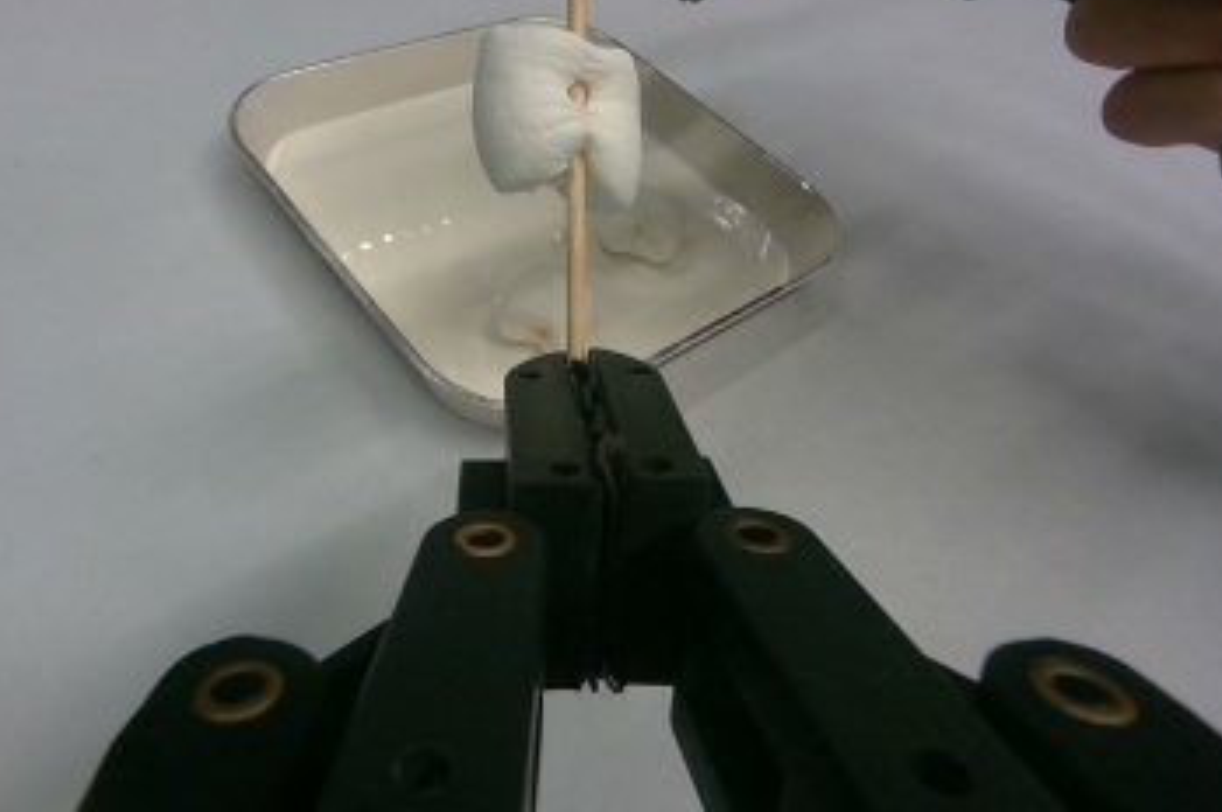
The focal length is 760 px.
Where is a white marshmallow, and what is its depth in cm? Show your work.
Location: (537, 127)
Endpoints: (556, 29), (556, 176)
Size in the image = 176 - 29 = 147 px
Physical size ≈ 2.5 cm
Depth = focal length * physical size / size in the image = 760 * 2.5 / 147 = 12.9 cm
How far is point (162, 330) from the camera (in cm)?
19.7
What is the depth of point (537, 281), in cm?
22.5
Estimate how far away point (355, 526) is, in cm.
17.2
